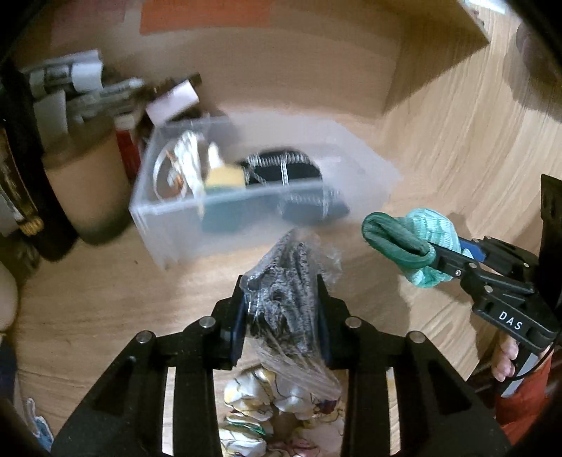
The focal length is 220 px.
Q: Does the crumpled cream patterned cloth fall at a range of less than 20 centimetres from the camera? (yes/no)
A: yes
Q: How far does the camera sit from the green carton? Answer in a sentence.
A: There isn't a green carton in this view.
